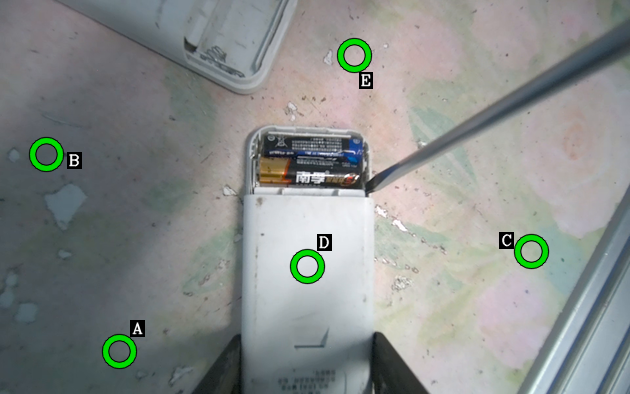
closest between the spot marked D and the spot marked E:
the spot marked D
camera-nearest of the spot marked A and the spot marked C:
the spot marked A
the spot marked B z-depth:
3.5 in
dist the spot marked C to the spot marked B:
9.4 in
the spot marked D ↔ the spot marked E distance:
3.9 in
